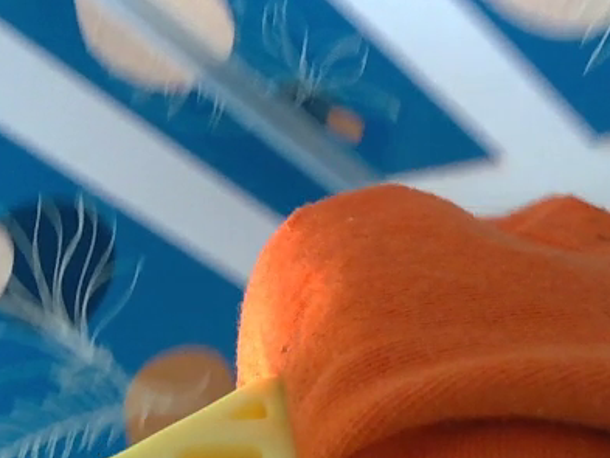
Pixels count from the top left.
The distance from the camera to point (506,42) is 59.5 cm.
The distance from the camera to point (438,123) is 76.7 cm.
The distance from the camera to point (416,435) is 6.6 cm.
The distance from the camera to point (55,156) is 75.8 cm.
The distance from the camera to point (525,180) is 78.4 cm.
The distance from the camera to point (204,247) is 85.7 cm.
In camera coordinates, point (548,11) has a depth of 54.0 cm.
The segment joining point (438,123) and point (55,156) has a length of 48.3 cm.
